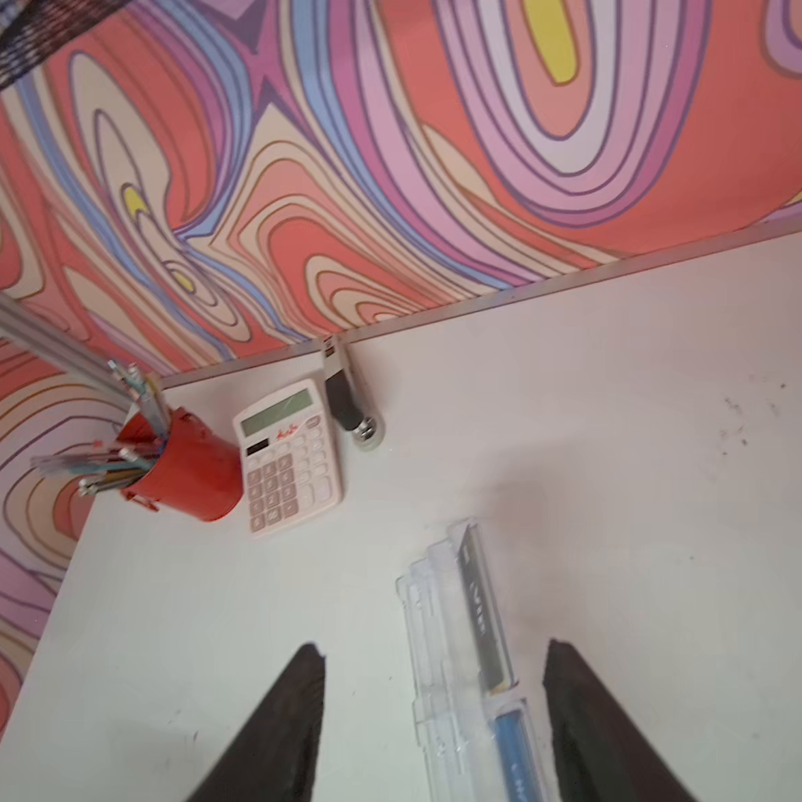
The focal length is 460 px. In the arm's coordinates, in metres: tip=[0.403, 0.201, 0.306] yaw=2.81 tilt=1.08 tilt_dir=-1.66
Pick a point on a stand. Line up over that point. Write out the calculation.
Stand: pixel (445, 638)
Where the gripper would land: (595, 701)
Error right in the picture ≈ -0.113 m
Error up in the picture ≈ 0.045 m
Picture right, in the arm's axes = (cos(yaw), sin(yaw)) = (cos(2.81), sin(2.81)) = (-0.946, 0.326)
Picture up, in the arm's axes = (-sin(yaw), cos(yaw)) = (-0.326, -0.946)
Move = error right × picture right + error up × picture up = -0.113 × (-0.946, 0.326) + 0.045 × (-0.326, -0.946) = (0.092, -0.079) m
Goal = tip + move = (0.403, 0.201) + (0.092, -0.079) = (0.495, 0.122) m
Length of the move = √(0.092² + (-0.079)²) = 0.121 m
Lined up before the move (within 0.02 m)? 0.121 ≥ 0.02, so no
